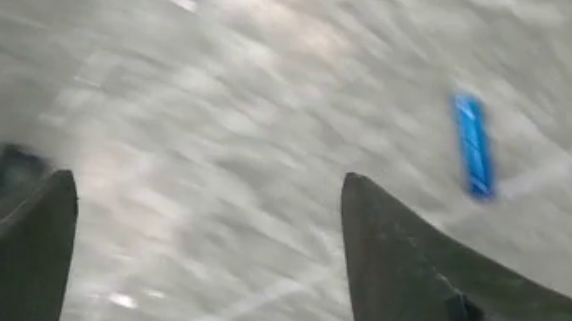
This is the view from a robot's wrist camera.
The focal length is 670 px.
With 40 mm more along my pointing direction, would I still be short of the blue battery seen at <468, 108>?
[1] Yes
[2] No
[1] Yes
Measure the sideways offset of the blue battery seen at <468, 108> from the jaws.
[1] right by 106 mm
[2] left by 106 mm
[1] right by 106 mm
